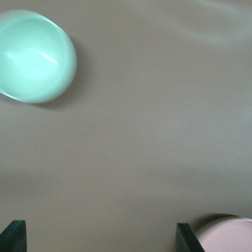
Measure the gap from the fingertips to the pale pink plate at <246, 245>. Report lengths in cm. About 41.5 centimetres
